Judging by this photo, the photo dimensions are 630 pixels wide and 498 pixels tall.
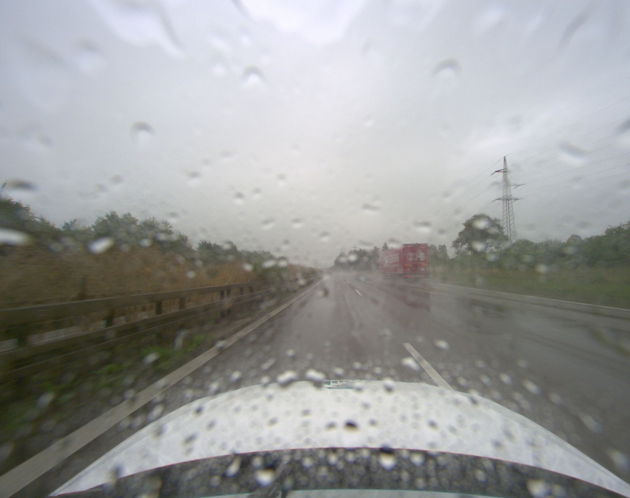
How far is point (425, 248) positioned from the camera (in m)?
27.8

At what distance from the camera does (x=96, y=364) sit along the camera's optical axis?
15.6ft

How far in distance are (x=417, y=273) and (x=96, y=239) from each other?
135ft

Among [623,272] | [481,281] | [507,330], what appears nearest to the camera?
[507,330]

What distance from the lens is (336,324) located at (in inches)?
316

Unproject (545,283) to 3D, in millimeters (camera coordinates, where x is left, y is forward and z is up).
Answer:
(-16896, 20381, -2483)

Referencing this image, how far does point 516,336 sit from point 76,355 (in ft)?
25.1

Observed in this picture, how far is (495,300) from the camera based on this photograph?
1266 cm

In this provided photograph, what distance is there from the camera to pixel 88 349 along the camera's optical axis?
159 inches

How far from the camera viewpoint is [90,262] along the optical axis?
609 centimetres

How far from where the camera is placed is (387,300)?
28066 mm

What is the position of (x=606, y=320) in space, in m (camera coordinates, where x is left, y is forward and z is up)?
(-7.96, 7.41, -1.92)

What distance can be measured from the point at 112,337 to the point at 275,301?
931 centimetres

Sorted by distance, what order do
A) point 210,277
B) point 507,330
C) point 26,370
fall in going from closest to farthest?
1. point 26,370
2. point 507,330
3. point 210,277

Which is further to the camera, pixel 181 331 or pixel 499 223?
pixel 499 223

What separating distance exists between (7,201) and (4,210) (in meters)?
3.04

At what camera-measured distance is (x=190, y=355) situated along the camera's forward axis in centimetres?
576

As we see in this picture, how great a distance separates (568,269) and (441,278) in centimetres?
968

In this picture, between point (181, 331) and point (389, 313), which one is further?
point (389, 313)

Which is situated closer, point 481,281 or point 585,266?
point 585,266

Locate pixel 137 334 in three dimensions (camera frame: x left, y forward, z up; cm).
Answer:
(298, 509, -144)

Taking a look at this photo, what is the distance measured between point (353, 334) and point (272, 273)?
27.3 ft

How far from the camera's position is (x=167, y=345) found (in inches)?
220
